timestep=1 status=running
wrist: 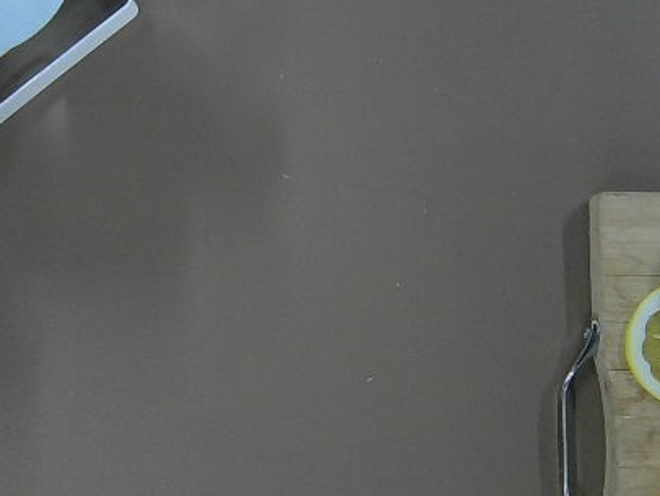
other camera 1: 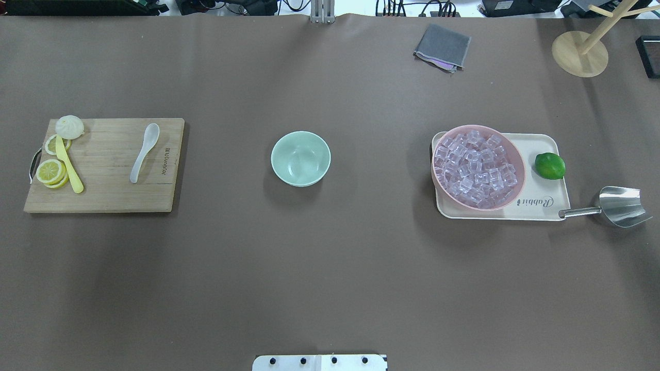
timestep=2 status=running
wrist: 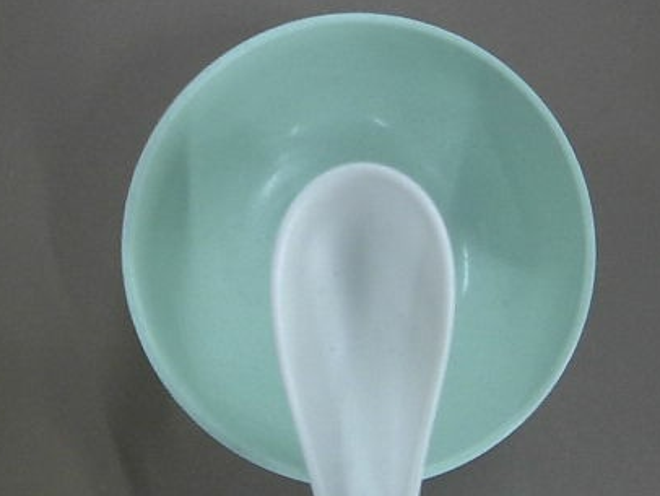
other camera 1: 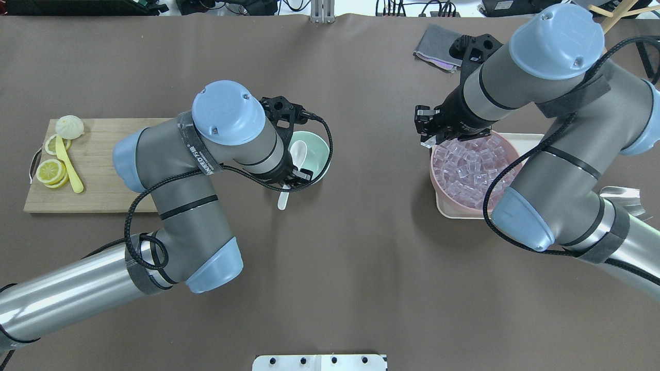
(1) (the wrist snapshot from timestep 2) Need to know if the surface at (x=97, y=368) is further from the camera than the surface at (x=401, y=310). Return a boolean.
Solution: True
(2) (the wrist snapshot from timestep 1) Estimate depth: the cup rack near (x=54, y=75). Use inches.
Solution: Approximately 15.1 in.
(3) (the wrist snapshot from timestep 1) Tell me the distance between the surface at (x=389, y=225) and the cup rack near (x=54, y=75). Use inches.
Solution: Approximately 7.4 in.
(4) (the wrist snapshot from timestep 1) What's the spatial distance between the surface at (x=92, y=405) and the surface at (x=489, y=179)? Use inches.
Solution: Approximately 8.9 in.
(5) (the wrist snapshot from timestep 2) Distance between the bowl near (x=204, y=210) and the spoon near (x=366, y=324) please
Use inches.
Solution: Approximately 3.0 in.
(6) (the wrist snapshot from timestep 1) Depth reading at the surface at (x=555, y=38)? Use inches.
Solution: Approximately 15.3 in.
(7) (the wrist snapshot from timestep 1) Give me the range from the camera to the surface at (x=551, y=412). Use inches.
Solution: Approximately 14.6 in.
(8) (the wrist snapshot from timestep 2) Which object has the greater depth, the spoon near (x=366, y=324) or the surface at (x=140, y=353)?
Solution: The surface at (x=140, y=353).
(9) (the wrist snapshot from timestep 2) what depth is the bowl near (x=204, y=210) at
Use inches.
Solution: Approximately 9.5 in.
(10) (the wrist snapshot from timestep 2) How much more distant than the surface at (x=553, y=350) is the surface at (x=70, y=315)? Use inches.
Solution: Approximately 1.5 in.
